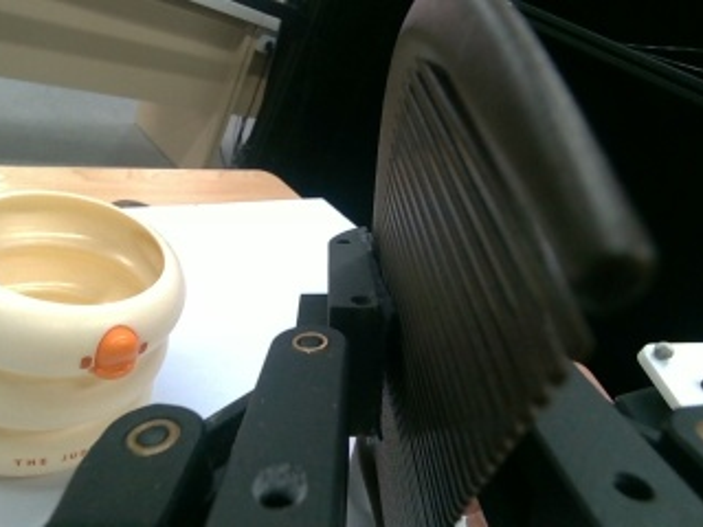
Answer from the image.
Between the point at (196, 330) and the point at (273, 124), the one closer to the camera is the point at (196, 330).
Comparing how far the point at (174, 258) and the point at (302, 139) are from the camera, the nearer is the point at (174, 258).
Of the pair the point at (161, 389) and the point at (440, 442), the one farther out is the point at (161, 389).
